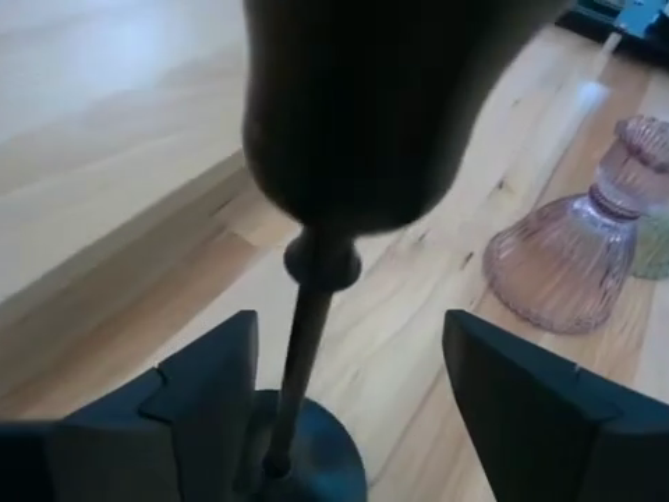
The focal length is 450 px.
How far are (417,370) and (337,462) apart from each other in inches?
2.40

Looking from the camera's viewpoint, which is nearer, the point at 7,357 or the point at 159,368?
the point at 159,368

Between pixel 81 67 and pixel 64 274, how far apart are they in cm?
13.2

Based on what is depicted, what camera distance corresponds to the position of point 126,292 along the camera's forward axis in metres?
0.202

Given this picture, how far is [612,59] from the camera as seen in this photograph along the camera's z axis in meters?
0.477

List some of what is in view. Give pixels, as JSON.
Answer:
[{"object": "stem", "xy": [291, 391]}]

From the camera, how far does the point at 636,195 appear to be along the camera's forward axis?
0.193 metres

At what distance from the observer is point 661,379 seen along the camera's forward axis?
22.4 centimetres

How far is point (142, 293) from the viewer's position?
203 millimetres

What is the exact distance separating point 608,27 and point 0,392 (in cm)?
60.4

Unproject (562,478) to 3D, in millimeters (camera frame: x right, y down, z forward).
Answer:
(33, 33, 66)

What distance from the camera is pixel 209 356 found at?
7.8cm

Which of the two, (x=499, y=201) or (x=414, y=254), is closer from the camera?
(x=414, y=254)

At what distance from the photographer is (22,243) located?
15.3 centimetres

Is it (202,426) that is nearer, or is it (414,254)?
(202,426)

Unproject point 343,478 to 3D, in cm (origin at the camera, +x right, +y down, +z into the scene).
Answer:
(0.3, 7.9, 15.6)

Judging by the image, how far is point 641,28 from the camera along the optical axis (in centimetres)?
47.3

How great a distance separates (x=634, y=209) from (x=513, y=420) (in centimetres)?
16.2
